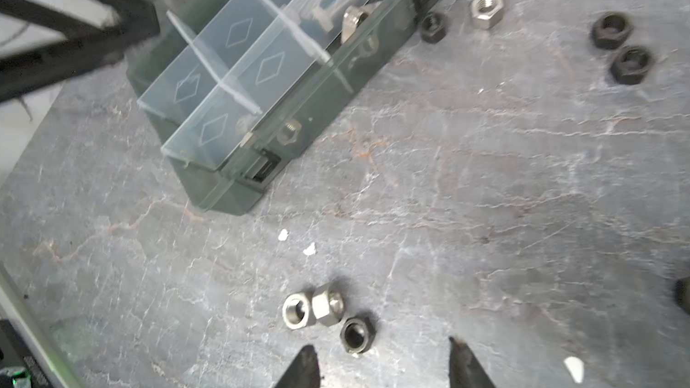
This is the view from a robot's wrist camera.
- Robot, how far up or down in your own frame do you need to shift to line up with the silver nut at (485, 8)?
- up by 9.4 centimeters
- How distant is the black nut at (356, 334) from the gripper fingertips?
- 13.6 centimeters
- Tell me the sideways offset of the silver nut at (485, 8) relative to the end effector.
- right by 8.9 centimeters
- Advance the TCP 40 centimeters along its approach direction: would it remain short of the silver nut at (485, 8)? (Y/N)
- N
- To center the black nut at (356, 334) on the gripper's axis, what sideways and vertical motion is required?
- left by 1.6 centimeters, down by 10.0 centimeters
